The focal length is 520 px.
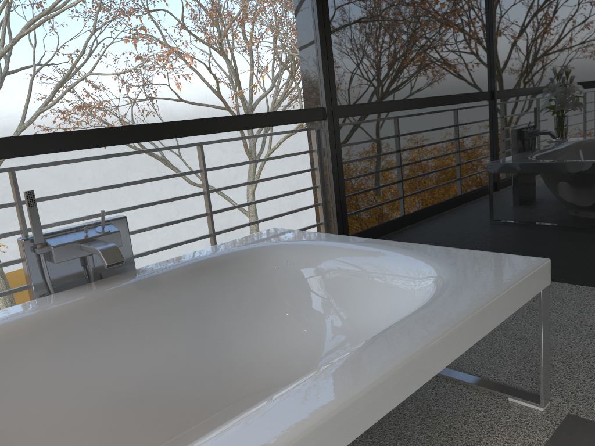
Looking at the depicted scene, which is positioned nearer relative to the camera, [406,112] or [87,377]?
[87,377]

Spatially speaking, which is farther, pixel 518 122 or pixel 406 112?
pixel 406 112

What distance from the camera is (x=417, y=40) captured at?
3099mm

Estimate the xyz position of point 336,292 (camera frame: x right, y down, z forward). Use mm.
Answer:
(155, 301, 2062)

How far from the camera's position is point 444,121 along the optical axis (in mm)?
3083

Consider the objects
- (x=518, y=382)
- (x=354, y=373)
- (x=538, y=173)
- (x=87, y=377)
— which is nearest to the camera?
(x=354, y=373)

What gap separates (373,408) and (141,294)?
3.75 ft

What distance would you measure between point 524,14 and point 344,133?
1.37m

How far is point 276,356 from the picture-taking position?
2056mm

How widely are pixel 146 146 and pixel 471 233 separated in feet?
8.78

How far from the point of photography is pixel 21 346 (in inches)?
63.2

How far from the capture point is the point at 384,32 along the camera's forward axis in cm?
325

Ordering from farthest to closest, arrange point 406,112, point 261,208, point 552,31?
point 261,208 → point 406,112 → point 552,31

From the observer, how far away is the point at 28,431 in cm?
154

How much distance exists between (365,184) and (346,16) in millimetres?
1131

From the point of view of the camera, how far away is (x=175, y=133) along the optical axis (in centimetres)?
283

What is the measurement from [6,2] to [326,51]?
11618 mm

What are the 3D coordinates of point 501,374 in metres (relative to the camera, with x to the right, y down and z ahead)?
(0.77, 0.59, 1.95)

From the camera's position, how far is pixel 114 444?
164 centimetres

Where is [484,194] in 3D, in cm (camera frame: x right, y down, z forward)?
(109, -14, 300)

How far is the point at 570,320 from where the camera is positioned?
233 centimetres

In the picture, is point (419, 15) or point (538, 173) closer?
point (538, 173)

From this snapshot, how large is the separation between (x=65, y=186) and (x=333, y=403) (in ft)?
11.3
